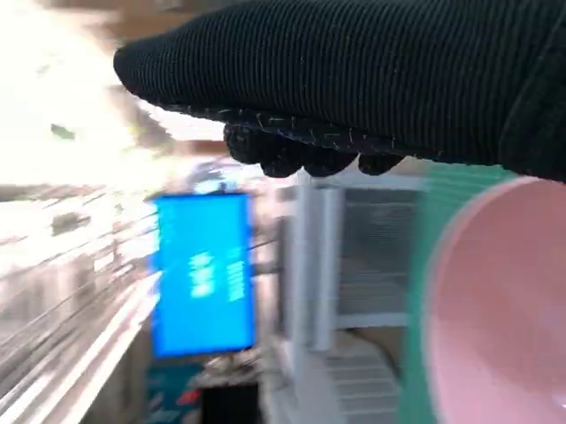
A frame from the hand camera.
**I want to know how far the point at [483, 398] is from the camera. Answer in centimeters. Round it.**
Depth: 19 centimeters.

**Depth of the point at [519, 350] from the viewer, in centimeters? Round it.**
It's about 19 centimeters away.

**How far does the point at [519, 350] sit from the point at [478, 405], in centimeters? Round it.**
My estimate is 4 centimeters.

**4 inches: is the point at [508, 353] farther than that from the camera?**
Yes

